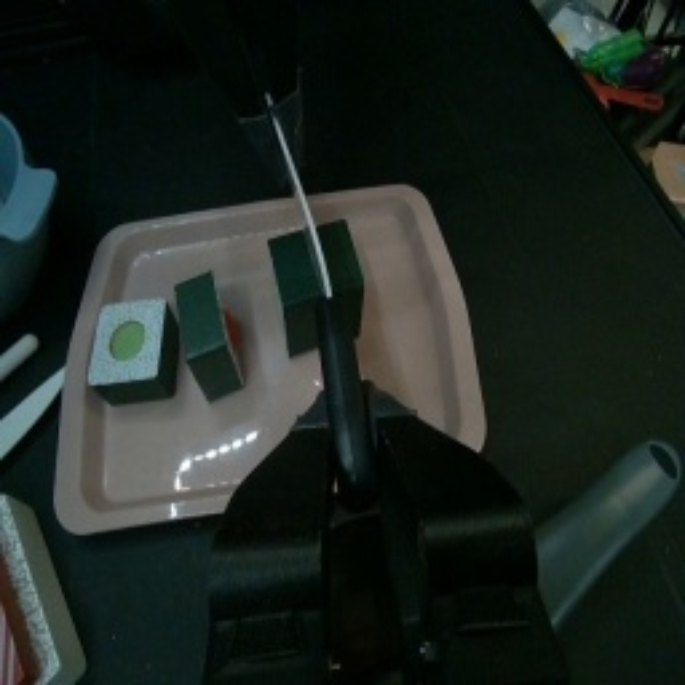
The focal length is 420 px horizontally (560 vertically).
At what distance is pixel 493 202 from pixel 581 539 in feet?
0.549

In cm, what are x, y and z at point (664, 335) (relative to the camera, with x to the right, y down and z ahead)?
(18.4, -0.4, 23.8)

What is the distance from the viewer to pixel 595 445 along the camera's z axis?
21.3 centimetres

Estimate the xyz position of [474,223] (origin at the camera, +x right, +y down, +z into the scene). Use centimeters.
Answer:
(8.5, -6.0, 27.2)

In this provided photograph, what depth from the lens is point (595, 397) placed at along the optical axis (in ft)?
0.734

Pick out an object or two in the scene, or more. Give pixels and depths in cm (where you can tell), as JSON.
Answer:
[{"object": "black-handled knife", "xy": [335, 362]}, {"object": "blue cup", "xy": [14, 191]}, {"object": "pink tray", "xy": [161, 458], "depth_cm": 20.7}]

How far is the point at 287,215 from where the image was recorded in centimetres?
26.2

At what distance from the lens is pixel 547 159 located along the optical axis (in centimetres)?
29.5

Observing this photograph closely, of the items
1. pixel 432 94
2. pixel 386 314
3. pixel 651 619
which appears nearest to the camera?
pixel 651 619

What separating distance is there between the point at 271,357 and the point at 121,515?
9.0 cm

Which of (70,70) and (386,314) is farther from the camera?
(70,70)

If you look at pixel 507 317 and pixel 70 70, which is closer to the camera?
pixel 507 317

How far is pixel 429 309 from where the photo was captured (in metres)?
0.241

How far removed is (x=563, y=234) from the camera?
26.8 centimetres

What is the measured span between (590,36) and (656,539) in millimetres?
855

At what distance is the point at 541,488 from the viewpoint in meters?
0.205

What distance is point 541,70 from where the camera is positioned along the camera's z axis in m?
0.334

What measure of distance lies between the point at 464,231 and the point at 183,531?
0.681 feet
